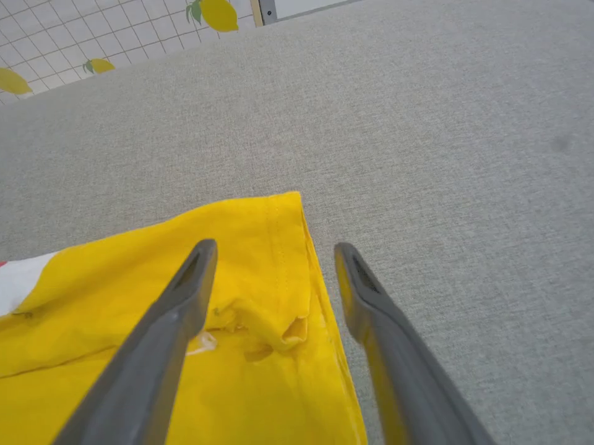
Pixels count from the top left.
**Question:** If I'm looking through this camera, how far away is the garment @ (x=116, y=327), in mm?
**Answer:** around 149 mm

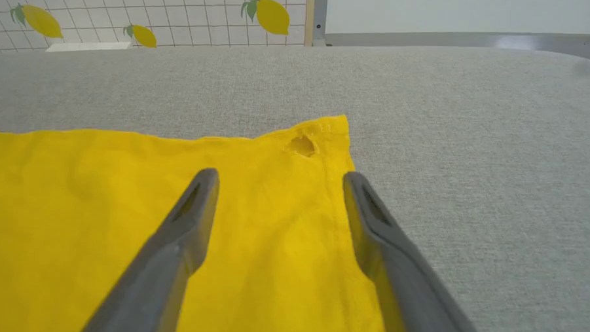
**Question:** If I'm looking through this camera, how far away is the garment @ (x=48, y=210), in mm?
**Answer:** around 171 mm

